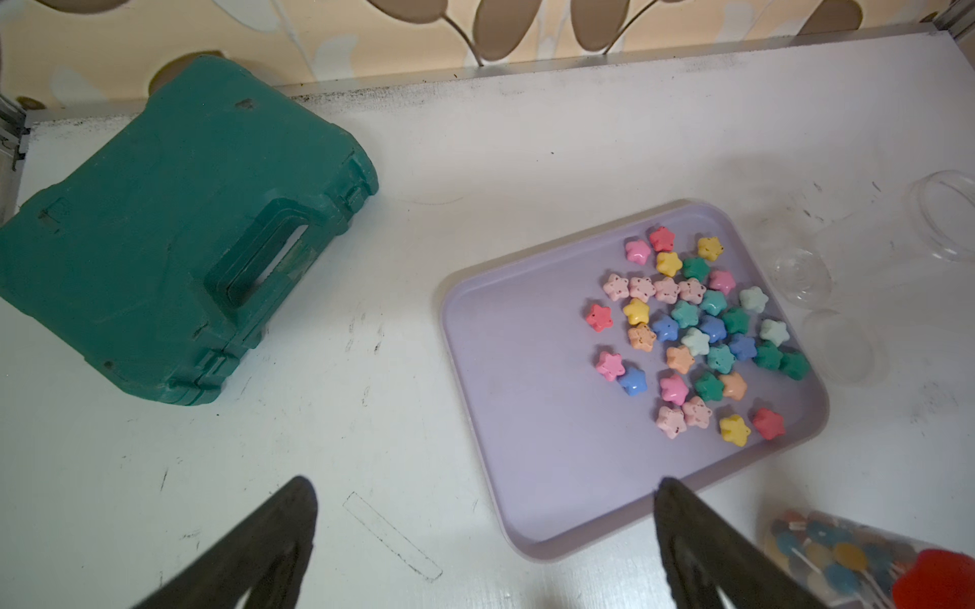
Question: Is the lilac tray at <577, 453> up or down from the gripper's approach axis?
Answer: down

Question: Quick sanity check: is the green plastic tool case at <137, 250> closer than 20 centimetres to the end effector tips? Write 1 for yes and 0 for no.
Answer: 0

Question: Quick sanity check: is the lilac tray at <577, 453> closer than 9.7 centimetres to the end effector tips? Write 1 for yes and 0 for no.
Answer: 0

